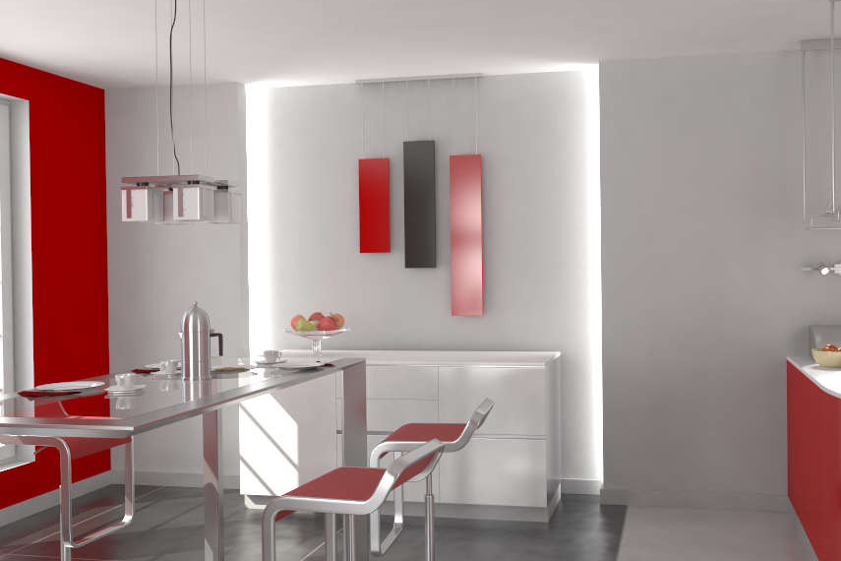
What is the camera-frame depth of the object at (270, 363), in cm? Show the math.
Opposite edges: (254, 362), (287, 361)
True size across the view ≈ 14.0 cm
Size in the image = √((287 - 254)² + (362 - 361)²) = 33 px
Focal length ≈ 870 px
Distance from the camera = focal length · true size / size in the image = 870 · 14.0 / 33 = 369.1 cm
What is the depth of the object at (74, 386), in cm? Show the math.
Opposite edges: (34, 389), (105, 383)
True size across the view ≈ 23.9 cm
Size in the image = √((105 - 34)² + (389 - 383)²) = 71 px
Distance from the camera = focal length · true size / size in the image = 870 · 23.9 / 71 = 292.9 cm
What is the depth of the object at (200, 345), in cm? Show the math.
Opposite edges: (194, 301), (199, 379)
True size across the view ≈ 28.9 cm
Size in the image = √((199 - 194)² + (379 - 301)²) = 78 px
Distance from the camera = focal length · true size / size in the image = 870 · 28.9 / 78 = 322.3 cm
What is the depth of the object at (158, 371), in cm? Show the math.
Opposite edges: (131, 371), (180, 372)
True size across the view ≈ 19.0 cm
Size in the image = √((180 - 131)² + (372 - 371)²) = 49 px
Distance from the camera = focal length · true size / size in the image = 870 · 19.0 / 49 = 337.3 cm
